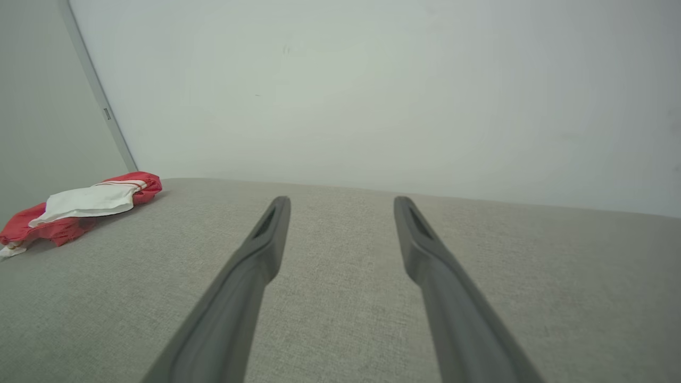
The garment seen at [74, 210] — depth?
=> Estimated at 0.391 metres.
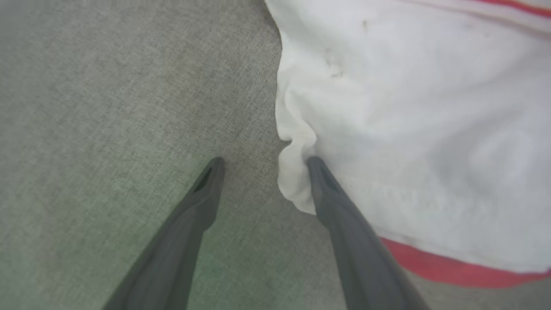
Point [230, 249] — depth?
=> Estimated at 0.091 metres.
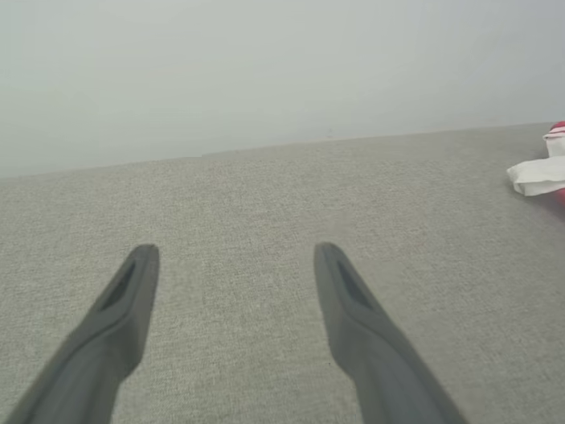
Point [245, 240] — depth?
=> Estimated at 0.280 metres.
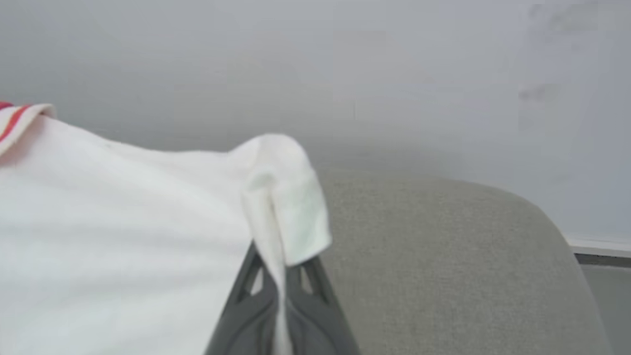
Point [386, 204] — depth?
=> Estimated at 0.391 metres.
